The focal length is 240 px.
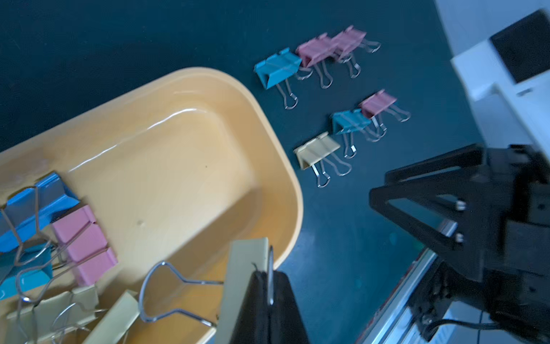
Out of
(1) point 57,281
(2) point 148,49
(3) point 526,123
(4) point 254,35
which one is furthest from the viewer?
(4) point 254,35

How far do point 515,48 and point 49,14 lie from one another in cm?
33.0

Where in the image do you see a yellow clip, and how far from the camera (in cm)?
(240, 268), 10.7 cm

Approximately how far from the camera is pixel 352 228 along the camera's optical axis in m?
0.34

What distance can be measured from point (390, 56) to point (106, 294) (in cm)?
45.1

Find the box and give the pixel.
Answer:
(265, 120)

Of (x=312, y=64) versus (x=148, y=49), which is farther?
(x=312, y=64)

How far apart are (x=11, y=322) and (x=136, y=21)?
0.760ft

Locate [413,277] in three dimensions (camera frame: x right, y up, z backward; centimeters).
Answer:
(21.4, -15.1, -39.5)

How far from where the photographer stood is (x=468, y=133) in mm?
490

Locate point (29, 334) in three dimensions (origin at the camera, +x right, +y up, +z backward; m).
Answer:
(-0.165, -0.101, -0.169)

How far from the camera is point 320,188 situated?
312 millimetres

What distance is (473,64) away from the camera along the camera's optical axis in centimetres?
15.3

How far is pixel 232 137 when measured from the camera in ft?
0.81

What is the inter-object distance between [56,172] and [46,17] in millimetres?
115

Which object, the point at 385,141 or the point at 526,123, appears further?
the point at 385,141

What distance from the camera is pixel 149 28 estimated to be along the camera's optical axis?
0.21 meters

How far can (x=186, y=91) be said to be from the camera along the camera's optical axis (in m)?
0.19

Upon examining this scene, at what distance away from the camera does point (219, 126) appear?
241 mm
